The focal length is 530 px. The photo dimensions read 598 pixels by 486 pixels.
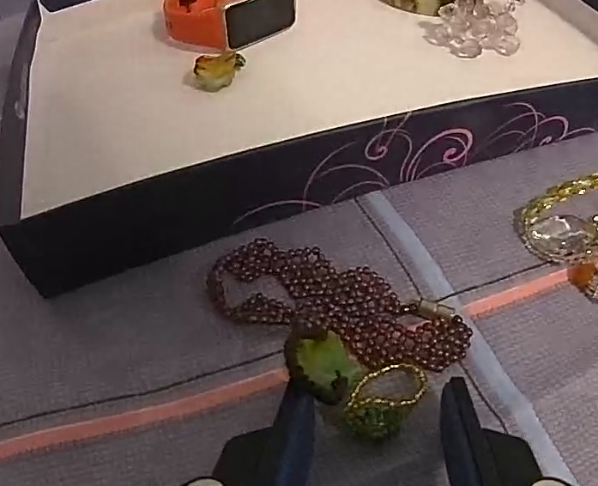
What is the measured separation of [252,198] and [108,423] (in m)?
0.075

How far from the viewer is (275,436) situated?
3.69 inches

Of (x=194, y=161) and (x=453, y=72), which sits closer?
(x=194, y=161)

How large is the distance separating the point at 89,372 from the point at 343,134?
9.7 centimetres

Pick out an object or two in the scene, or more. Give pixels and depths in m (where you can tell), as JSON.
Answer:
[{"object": "dark blue tray", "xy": [459, 154], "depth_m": 0.176}, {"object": "orange watch", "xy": [226, 8], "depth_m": 0.216}, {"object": "clear crystal bracelet", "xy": [480, 20]}, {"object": "green beaded ring", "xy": [384, 398]}, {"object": "small green-yellow charm", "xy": [217, 70], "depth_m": 0.210}, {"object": "maroon bead necklace", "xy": [338, 303]}]

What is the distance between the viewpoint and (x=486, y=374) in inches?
5.13

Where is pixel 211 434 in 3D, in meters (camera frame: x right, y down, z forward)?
(-0.022, 0.046, 0.122)

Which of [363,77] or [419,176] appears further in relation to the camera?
[363,77]

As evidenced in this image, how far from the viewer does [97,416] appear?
12.6cm

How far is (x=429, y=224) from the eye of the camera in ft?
0.543

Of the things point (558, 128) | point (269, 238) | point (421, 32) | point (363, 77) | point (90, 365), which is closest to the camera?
point (90, 365)

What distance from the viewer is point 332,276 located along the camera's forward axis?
153 mm

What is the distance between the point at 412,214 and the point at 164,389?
94 mm

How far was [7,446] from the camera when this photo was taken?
0.391 ft

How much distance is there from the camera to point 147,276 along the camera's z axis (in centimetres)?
15.5

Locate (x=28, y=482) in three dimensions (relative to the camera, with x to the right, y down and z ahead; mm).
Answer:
(-72, 59, 113)

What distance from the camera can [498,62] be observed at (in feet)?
0.755

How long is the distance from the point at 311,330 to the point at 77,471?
0.073 metres
